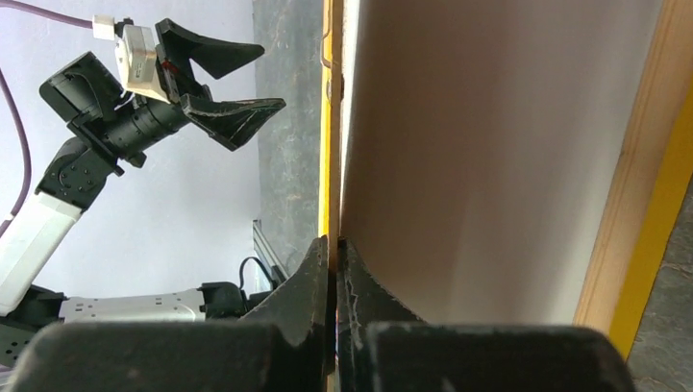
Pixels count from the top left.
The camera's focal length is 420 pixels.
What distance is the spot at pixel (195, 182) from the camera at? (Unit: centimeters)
90.9
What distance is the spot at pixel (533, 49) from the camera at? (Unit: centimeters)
19.1
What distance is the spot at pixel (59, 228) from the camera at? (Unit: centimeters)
49.2
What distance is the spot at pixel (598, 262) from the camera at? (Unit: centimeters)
18.7
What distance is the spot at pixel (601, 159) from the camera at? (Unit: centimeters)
18.0
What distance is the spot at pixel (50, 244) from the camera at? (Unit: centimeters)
49.7
